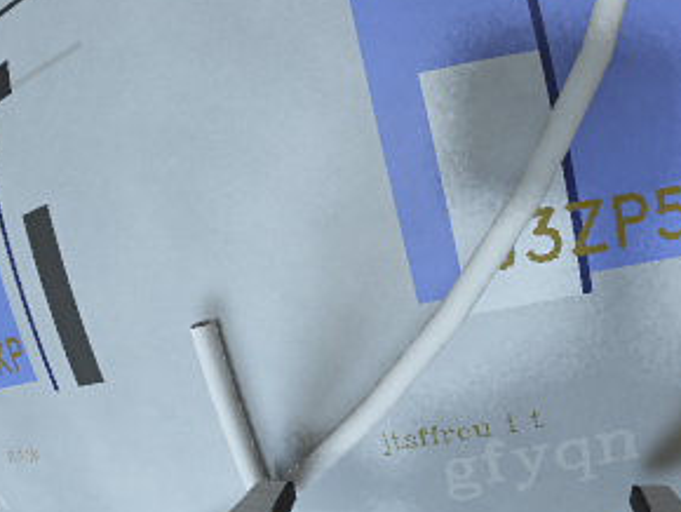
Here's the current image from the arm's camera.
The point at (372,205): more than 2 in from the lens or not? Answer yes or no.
Yes.

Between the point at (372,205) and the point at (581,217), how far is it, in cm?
Around 4.1 cm, point to point.

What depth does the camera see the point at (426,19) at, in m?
That's 0.097 m.

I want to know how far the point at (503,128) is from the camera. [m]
The camera is 0.098 m from the point at (503,128).

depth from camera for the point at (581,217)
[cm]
Estimated at 9.7 cm.

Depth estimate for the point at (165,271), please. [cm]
Its depth is about 12.3 cm.

